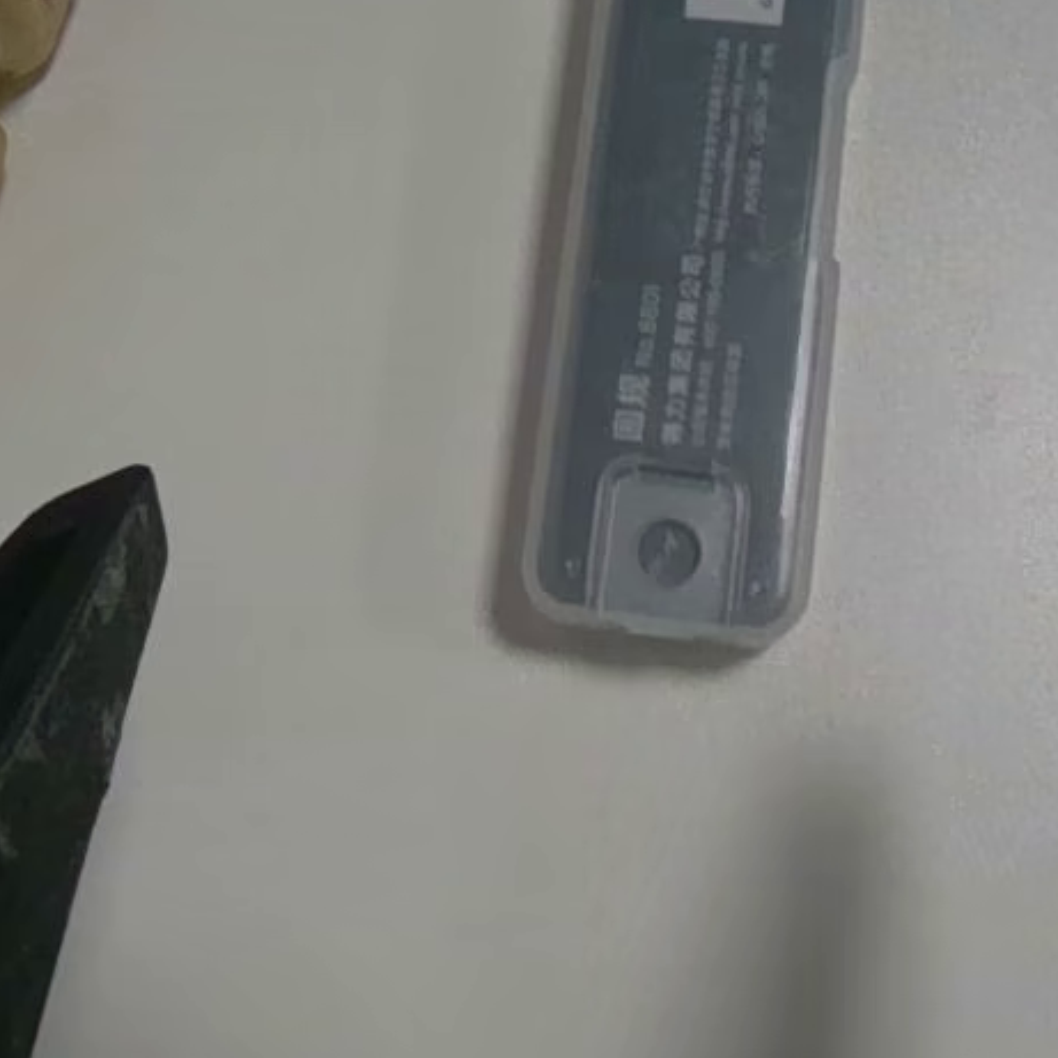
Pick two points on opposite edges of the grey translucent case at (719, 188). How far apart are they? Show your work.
True size: about 3.4 cm
Edge pixels: (574, 175), (836, 200)
Apparent size = sqrt((836 - 574)^2 + (200 - 175)^2) = 263 px
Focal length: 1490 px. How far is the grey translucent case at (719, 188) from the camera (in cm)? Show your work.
Depth = focal length * true size / apparent size = 1490 * 3.4 / 263 = 19.3 cm
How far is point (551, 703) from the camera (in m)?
0.19
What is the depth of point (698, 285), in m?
0.19
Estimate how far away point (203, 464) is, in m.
0.20
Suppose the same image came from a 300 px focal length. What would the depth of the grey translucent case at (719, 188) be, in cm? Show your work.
Depth = focal length * true size / apparent size = 300 * 3.4 / 263 = 3.9 cm
